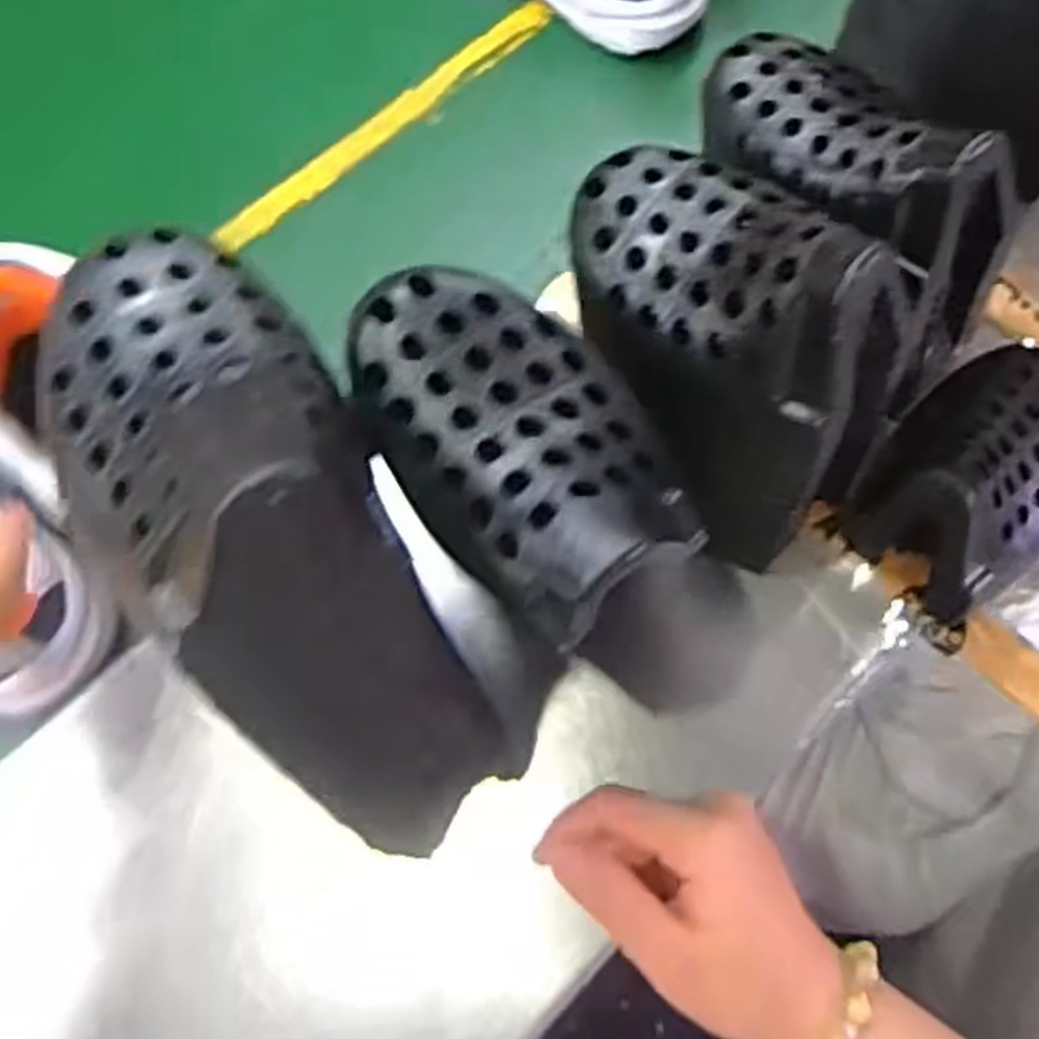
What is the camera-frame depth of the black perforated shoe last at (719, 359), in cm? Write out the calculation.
Opposite edges: (738, 173), (741, 569)
True span across the line of sight ≈ 15.3 cm
Apparent span = √((741 − 738)² + (569 − 173)²) = 396 px
Focal length ≈ 1010 px
Distance from the camera = focal length × true span / apparent span = 1010 × 15.3 / 396 = 39.0 cm
